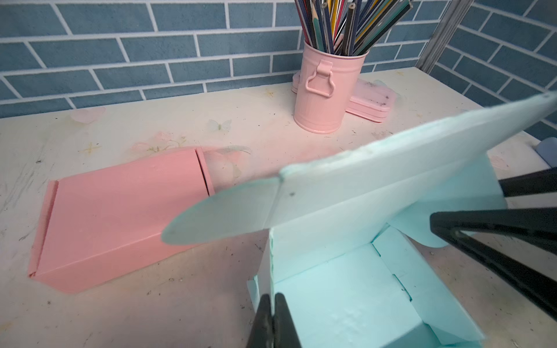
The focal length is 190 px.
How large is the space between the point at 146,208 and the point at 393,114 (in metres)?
0.468

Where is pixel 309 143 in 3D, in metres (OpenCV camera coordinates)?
(0.066, -0.074, 0.336)

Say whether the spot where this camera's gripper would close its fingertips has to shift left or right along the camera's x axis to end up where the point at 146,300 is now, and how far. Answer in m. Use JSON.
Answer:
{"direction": "left", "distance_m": 0.118}

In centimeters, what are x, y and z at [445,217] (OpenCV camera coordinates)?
(11.3, 1.6, 12.6)

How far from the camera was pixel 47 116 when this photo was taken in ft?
1.112

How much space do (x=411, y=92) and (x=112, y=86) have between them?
65.4cm

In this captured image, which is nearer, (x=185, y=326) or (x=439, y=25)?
(x=185, y=326)

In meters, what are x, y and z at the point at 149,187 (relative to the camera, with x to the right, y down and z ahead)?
(-0.131, -0.003, 0.212)

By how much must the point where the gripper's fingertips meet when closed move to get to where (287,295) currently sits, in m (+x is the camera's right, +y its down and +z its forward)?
(0.017, 0.046, 0.098)

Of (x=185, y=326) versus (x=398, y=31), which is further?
(x=398, y=31)

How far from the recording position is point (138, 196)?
0.204 meters

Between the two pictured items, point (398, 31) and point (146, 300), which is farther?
point (398, 31)

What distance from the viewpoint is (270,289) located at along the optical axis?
0.084 meters

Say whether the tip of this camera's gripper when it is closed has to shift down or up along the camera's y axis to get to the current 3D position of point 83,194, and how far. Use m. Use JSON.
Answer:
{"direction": "up", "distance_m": 0.047}

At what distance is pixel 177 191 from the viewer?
0.692 feet

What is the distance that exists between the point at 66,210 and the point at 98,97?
30.5 centimetres

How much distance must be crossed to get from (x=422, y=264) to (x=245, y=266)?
0.559 feet

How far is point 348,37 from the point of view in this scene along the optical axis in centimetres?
23.9

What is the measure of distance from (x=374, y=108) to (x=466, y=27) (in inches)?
16.71

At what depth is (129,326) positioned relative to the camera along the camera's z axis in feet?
0.570

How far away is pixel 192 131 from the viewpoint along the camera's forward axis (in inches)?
13.28

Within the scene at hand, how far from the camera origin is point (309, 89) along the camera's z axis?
0.991ft

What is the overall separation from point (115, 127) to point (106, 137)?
0.024 meters

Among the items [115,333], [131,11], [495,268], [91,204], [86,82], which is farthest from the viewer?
[86,82]

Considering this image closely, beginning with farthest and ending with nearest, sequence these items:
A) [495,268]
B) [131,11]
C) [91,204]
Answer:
[131,11]
[91,204]
[495,268]

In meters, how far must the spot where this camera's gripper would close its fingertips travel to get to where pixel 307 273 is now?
0.122

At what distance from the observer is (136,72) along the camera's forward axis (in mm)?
376
